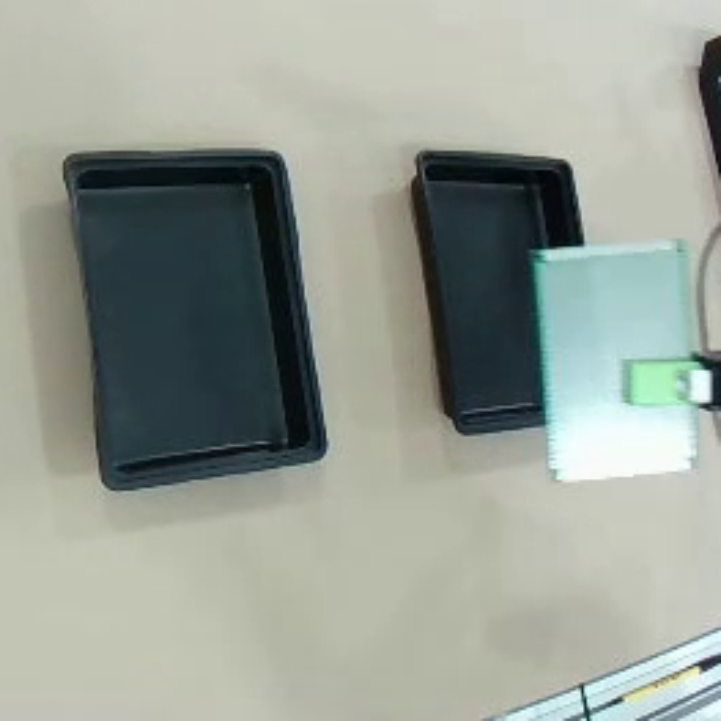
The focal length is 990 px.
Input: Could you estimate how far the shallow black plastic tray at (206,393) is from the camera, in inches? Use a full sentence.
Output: The distance between the lens and the shallow black plastic tray at (206,393) is 23.2 in.
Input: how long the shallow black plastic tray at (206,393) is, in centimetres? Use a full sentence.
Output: In the real world, the longest dimension of the shallow black plastic tray at (206,393) is about 18.9 cm.
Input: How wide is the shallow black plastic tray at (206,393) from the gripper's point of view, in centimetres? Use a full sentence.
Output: In reality, the shallow black plastic tray at (206,393) is 12.8 cm wide.
